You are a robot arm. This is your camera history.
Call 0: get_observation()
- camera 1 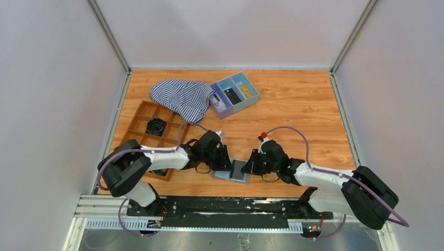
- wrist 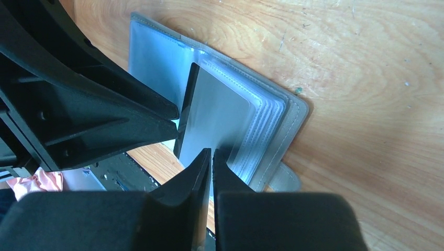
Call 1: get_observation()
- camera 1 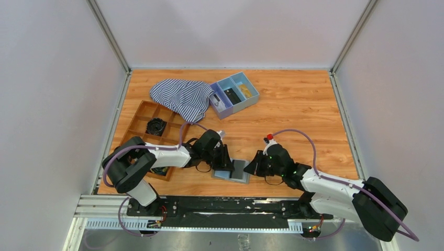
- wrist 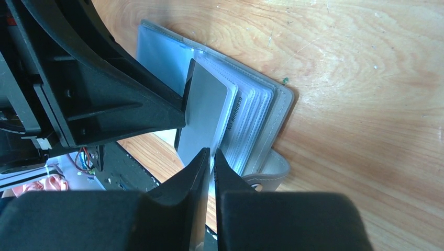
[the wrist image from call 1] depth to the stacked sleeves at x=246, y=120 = 13.6cm
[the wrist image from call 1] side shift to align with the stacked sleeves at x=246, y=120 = right by 2.2cm
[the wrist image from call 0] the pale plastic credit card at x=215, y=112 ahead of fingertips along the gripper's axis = 1.9cm
